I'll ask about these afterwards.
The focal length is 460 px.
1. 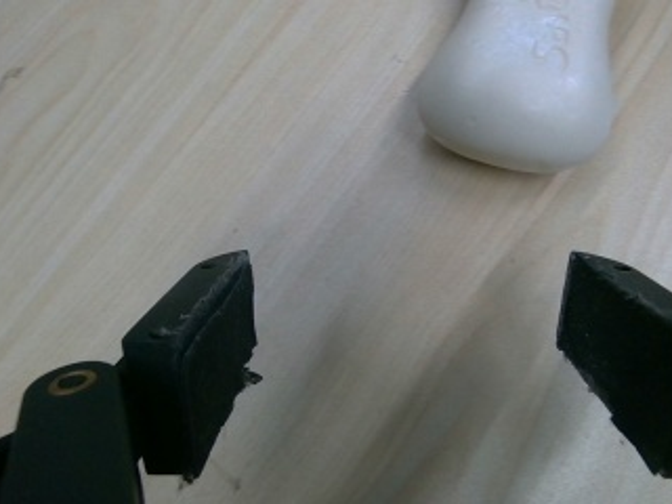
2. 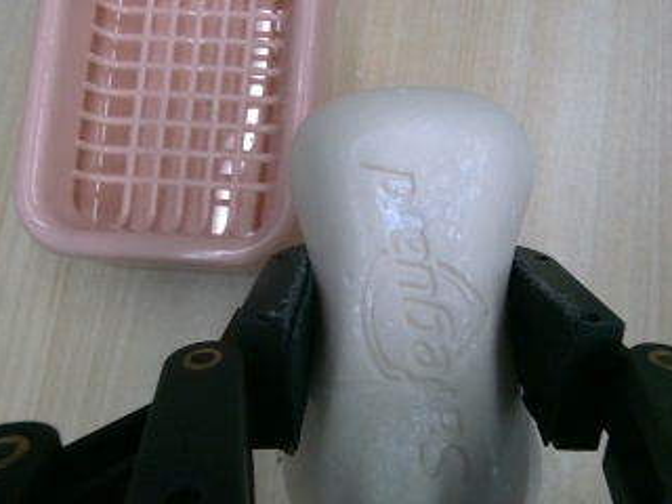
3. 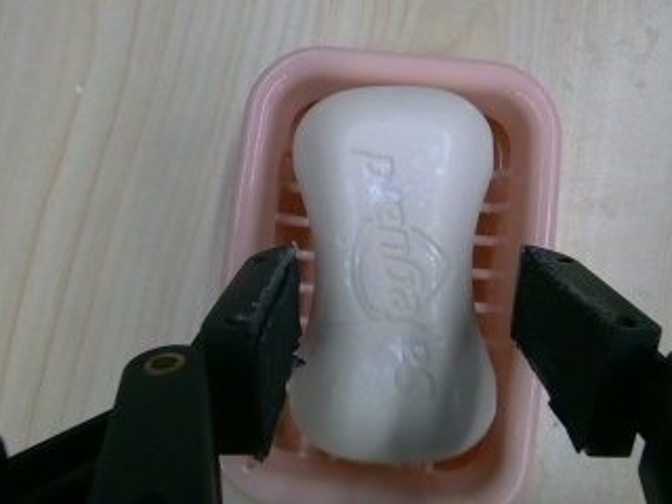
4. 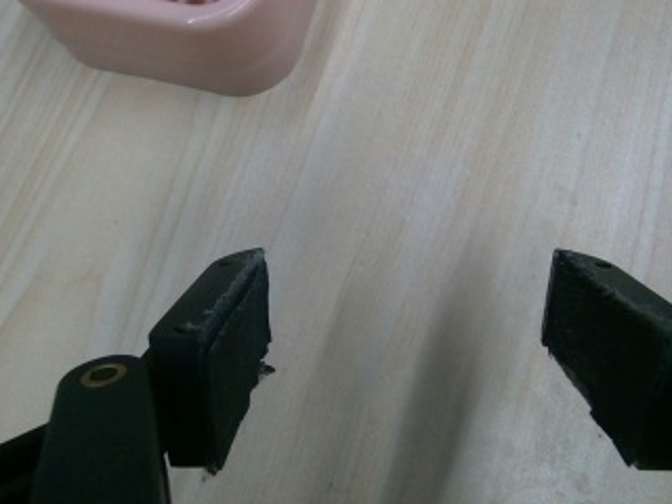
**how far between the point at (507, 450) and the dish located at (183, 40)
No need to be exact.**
0.15 meters

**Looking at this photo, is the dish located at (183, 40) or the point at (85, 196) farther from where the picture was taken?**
the point at (85, 196)

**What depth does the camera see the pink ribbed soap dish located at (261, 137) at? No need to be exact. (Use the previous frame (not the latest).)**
0.13 meters

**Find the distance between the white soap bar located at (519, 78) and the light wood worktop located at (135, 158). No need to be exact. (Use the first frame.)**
0.12 meters

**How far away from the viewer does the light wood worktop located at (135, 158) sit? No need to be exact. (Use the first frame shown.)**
0.16 meters

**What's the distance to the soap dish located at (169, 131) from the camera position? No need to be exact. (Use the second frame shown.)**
0.15 meters

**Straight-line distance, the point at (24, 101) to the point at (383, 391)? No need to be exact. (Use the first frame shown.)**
0.16 meters

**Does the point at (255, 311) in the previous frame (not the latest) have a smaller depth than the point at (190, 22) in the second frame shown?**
yep

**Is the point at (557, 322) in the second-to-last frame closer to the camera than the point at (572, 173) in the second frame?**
yep

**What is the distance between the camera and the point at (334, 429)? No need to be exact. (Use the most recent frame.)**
0.13 meters

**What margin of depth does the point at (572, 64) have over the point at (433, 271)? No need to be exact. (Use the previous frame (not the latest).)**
0.05 meters

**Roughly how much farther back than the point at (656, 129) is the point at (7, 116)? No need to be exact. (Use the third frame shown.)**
0.02 meters

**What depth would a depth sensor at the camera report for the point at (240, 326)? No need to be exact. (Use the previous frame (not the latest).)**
0.07 meters

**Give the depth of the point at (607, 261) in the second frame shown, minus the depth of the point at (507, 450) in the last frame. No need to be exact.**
0.03 meters

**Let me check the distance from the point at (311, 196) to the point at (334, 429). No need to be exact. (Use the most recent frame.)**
0.07 meters

